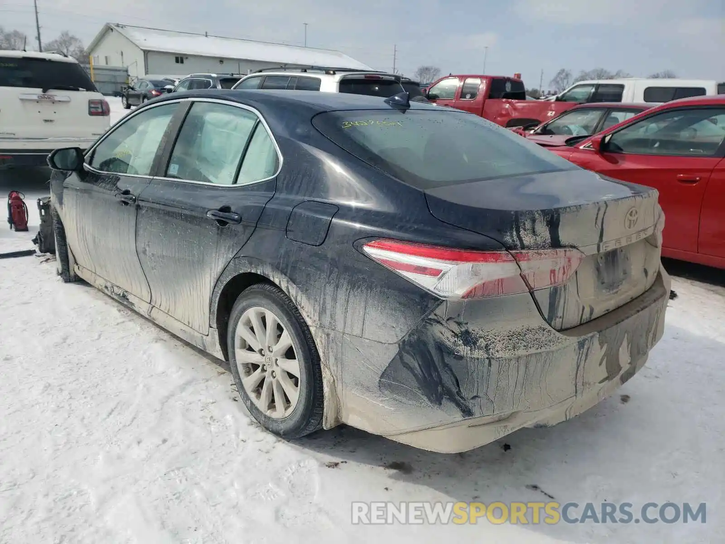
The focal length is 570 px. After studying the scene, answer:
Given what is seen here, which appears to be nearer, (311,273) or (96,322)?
(311,273)

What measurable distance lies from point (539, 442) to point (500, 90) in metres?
12.2

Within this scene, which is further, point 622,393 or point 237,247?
point 622,393

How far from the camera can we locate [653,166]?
4.99m

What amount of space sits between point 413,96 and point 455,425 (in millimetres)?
8145

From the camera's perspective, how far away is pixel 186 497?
2322 millimetres

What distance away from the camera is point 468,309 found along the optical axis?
6.43ft

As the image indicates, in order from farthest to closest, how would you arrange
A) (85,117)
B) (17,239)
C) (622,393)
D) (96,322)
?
1. (85,117)
2. (17,239)
3. (96,322)
4. (622,393)

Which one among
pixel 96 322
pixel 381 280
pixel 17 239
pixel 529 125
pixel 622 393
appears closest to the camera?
pixel 381 280

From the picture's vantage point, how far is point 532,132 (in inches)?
334

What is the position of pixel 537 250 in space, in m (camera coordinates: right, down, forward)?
(0.63, -0.08, 2.04)

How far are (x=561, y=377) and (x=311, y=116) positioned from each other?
1.59 metres

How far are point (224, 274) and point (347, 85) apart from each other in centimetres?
651

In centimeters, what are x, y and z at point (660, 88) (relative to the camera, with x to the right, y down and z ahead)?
(624, -383, 1193)

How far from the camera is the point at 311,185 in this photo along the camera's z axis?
246cm

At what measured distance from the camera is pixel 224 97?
3.12 m

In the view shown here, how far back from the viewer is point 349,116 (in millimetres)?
2754

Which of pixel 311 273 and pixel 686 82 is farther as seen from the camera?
pixel 686 82

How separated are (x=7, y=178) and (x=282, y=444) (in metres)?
9.04

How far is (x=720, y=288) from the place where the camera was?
4.98 metres

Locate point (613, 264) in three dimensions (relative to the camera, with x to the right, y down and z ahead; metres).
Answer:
(1.05, -0.03, 2.38)

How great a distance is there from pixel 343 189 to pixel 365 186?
110mm

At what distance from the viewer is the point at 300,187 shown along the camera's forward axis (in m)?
2.50
